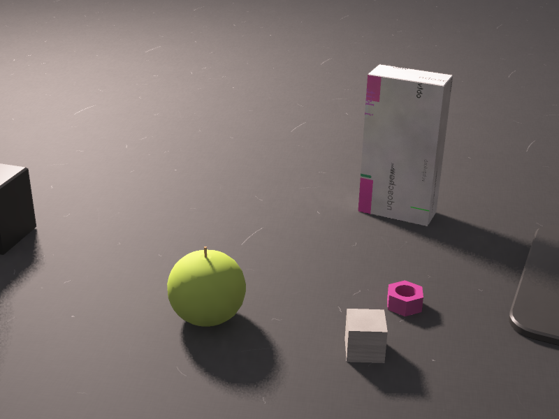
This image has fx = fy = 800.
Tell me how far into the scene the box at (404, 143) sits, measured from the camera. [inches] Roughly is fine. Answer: approx. 34 inches
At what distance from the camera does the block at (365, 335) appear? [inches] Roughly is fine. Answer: approx. 27 inches
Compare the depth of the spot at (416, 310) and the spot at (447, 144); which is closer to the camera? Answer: the spot at (416, 310)
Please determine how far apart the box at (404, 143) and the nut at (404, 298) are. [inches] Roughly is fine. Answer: approx. 8 inches
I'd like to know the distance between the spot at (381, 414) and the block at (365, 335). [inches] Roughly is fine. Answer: approx. 3 inches
